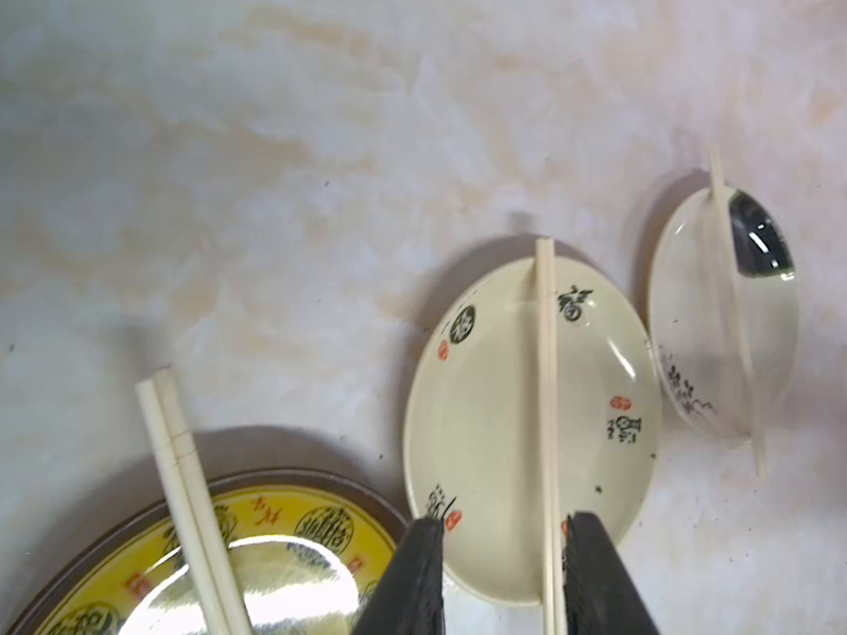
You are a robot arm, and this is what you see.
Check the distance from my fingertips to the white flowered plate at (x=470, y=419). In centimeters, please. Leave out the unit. 15
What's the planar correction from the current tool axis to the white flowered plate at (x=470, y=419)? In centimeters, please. left: 1, down: 9
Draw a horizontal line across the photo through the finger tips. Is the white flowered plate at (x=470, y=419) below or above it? above
